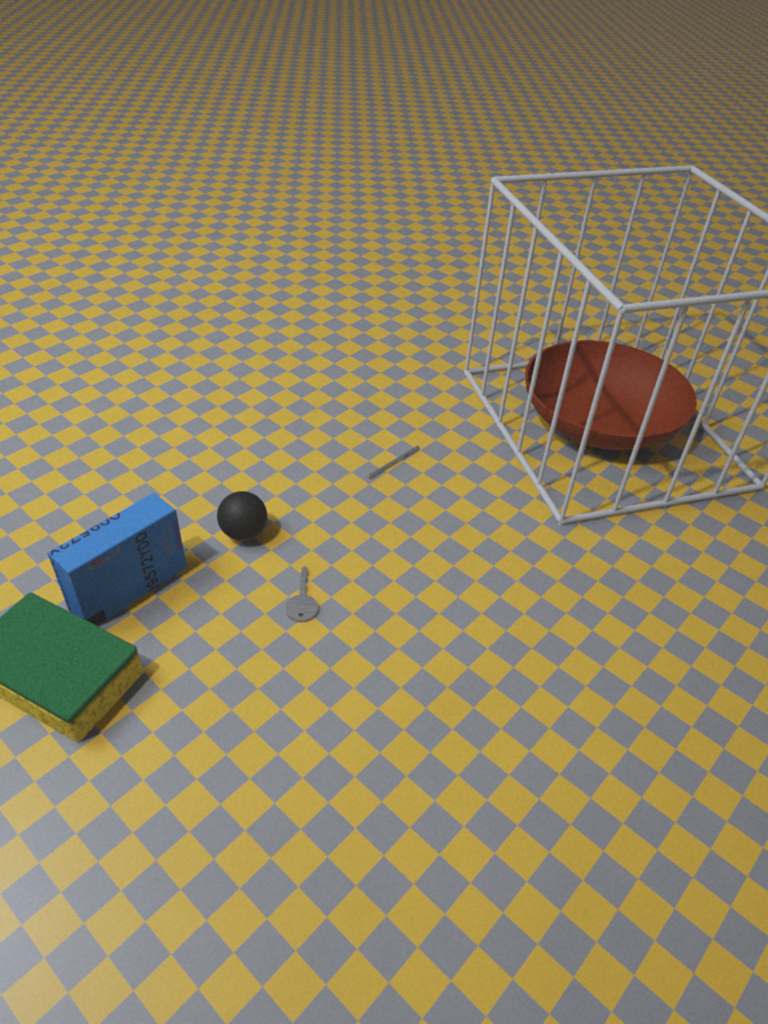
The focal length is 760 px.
- What depth does the camera see the ball at column 242, row 515 at in m? No need to be exact.
- 0.63 m
- What depth does the camera see the sponge at column 62, row 666 at in m? No need to be exact.
- 0.52 m
- What depth does the camera see the box at column 119, row 559 at in m? No need to be exact.
- 0.57 m
